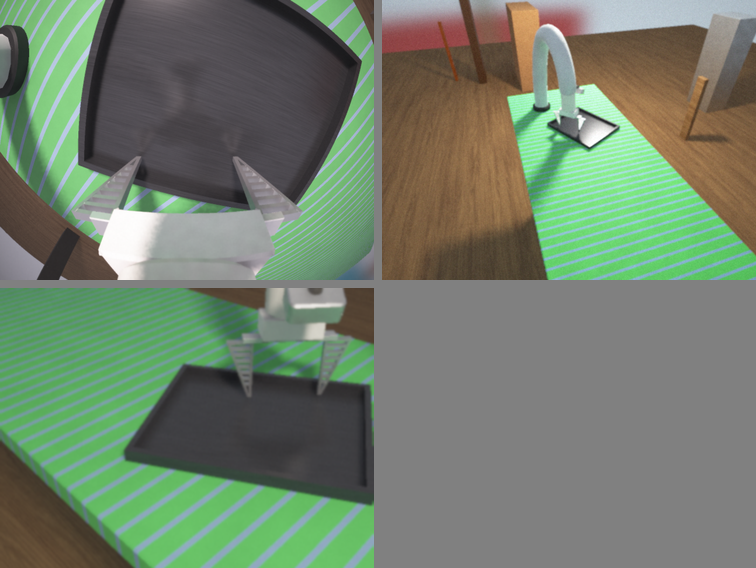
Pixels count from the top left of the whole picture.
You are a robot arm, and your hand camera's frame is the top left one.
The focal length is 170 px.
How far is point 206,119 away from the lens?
145mm

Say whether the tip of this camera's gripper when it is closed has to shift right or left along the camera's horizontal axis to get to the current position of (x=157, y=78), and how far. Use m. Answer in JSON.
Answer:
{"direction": "left", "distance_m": 0.023}

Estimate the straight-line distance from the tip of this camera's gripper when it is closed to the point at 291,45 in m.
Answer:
0.141

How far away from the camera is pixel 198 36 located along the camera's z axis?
0.119 meters

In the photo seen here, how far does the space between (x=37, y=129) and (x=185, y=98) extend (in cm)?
17.9

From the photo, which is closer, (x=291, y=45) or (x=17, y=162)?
(x=291, y=45)

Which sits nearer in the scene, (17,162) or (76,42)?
(76,42)

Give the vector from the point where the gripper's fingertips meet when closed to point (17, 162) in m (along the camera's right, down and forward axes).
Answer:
(-0.258, 0.018, 0.017)

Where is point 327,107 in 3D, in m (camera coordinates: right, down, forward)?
(0.147, -0.034, 0.138)

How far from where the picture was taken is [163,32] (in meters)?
0.117

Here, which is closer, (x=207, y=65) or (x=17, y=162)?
(x=207, y=65)

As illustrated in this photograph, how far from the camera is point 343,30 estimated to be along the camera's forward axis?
0.106m

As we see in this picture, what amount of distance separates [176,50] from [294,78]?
10.8 cm

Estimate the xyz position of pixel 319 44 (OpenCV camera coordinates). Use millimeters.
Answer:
(128, -92, 114)

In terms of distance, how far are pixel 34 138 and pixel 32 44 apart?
0.113m

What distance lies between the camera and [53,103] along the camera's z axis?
14.0 centimetres

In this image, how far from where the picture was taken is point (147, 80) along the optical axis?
0.435ft

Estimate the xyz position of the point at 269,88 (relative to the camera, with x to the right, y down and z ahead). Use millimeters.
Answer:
(71, -45, 134)

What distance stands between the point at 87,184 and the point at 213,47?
0.196 m

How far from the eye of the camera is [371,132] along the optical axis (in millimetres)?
150

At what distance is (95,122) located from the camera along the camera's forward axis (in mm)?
146

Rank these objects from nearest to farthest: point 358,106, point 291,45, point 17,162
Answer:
point 291,45, point 358,106, point 17,162

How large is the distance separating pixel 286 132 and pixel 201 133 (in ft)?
0.274

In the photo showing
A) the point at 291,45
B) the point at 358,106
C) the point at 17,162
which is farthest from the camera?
the point at 17,162

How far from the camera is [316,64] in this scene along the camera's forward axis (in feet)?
0.400

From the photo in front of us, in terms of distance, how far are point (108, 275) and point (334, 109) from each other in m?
2.898
